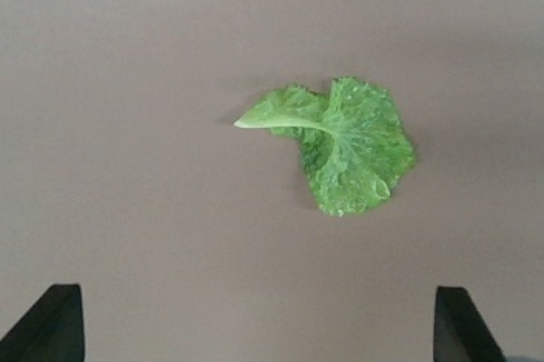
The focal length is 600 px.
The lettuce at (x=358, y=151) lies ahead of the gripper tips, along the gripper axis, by 41.0 cm.
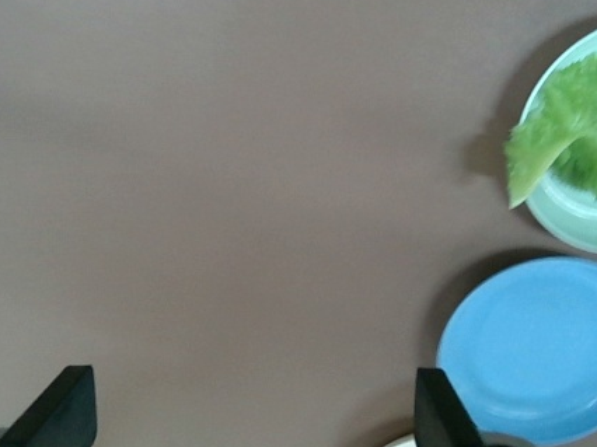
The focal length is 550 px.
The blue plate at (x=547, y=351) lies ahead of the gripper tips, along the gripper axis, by 34.7 cm.
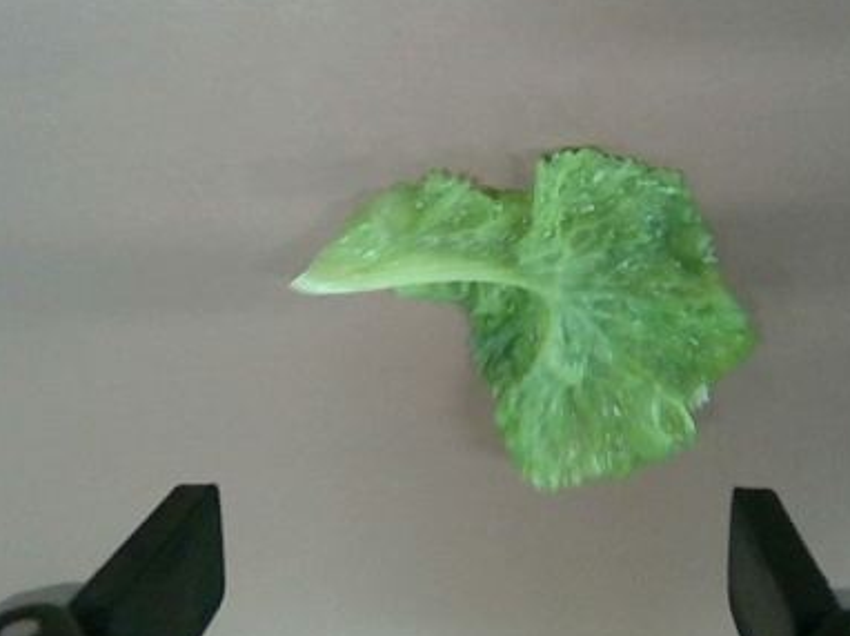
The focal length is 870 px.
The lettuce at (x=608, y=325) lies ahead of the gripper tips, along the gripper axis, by 16.8 cm.
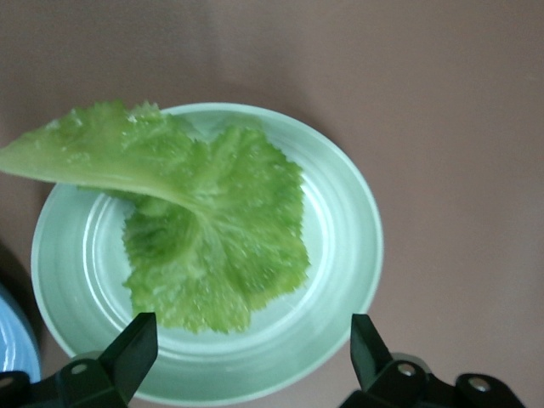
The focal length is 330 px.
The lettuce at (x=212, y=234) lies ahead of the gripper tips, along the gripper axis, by 2.8 cm.
